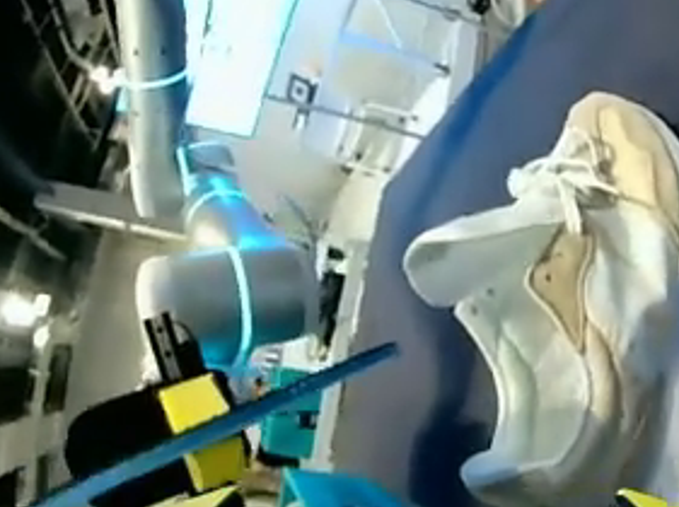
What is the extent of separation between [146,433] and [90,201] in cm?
700.0

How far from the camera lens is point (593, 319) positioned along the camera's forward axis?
8.42 inches

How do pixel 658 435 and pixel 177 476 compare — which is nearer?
pixel 658 435

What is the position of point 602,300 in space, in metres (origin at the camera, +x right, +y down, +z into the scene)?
(0.124, 0.021, 0.218)

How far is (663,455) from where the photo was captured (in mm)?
201

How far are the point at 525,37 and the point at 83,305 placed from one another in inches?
295.78

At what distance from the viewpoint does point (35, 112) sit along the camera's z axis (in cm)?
554.3

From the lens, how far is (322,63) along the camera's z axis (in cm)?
385.2

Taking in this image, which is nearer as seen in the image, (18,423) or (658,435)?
(658,435)

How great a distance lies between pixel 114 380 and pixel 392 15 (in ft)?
19.938

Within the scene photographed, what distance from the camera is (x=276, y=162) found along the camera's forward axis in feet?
16.466

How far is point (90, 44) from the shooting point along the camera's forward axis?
6077 millimetres

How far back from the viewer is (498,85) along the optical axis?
644 millimetres

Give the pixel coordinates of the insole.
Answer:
(148,471)

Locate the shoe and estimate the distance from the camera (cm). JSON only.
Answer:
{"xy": [593, 322], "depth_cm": 21.4}

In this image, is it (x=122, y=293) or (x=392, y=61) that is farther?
(x=122, y=293)

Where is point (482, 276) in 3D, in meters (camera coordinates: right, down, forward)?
(0.072, 0.011, 0.252)

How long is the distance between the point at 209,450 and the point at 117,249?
7.484m

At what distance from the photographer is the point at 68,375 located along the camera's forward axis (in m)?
6.728
